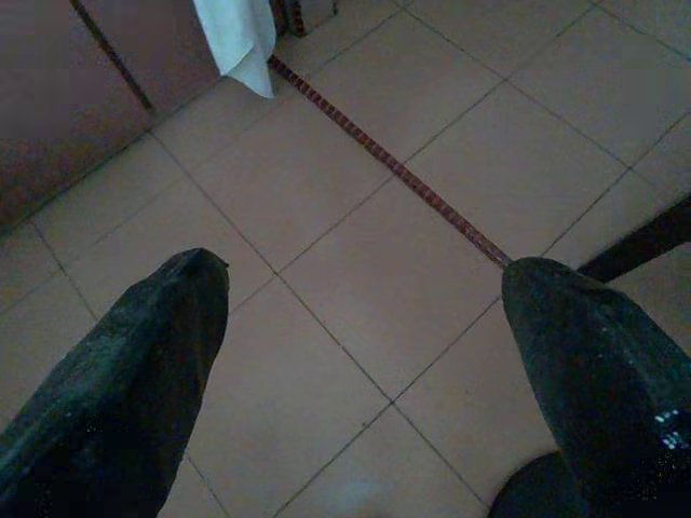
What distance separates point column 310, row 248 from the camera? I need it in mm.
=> Depth: 835 millimeters.
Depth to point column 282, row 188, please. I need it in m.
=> Roughly 0.883 meters.
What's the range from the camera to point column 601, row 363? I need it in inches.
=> Somewhere near 2.6 inches.
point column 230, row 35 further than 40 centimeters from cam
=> yep
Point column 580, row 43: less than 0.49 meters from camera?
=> nope
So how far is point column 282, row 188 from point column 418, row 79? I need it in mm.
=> Somewhere around 376 millimeters.
